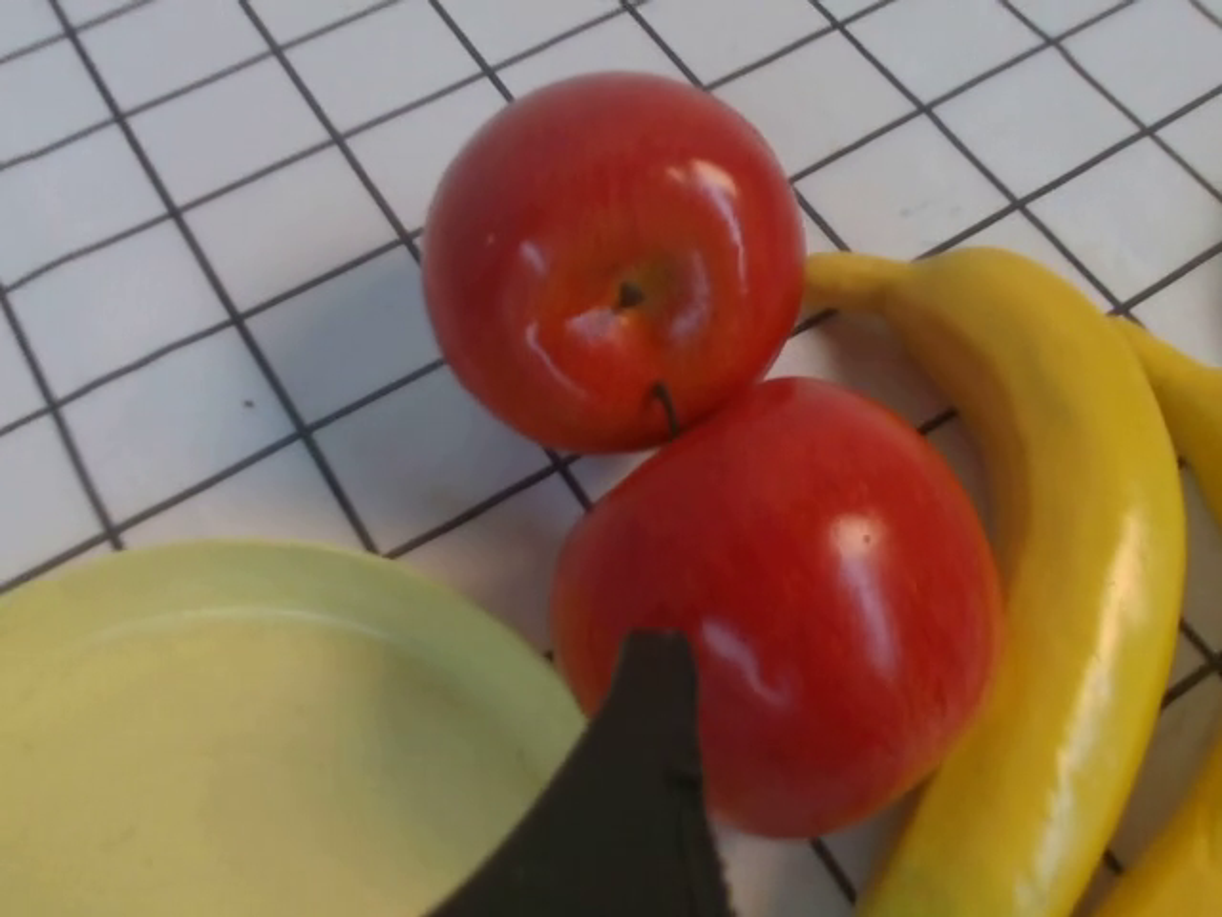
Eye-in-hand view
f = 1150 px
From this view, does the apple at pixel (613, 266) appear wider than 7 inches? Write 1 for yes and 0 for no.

0

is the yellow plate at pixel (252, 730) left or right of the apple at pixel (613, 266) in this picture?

Left

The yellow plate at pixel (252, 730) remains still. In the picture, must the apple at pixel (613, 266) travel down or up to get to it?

Down

